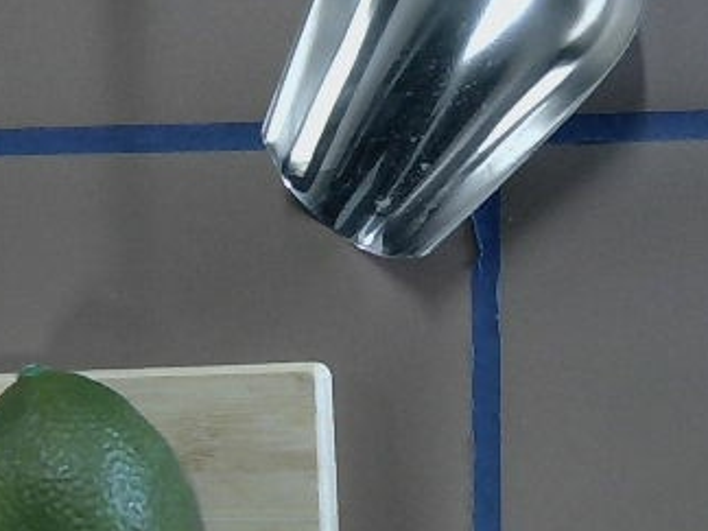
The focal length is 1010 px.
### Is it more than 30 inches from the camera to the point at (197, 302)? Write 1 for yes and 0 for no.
0

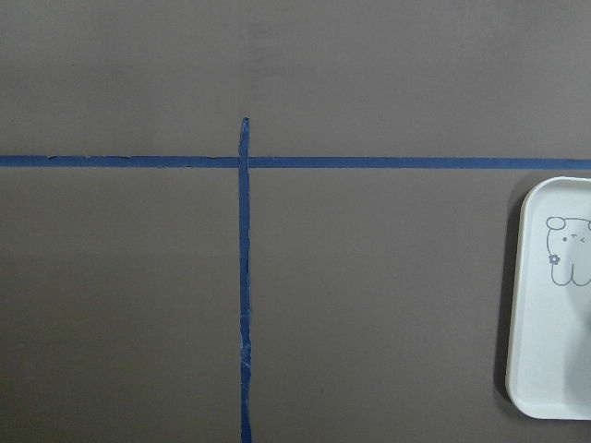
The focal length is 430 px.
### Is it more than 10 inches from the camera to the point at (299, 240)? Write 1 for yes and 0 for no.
1

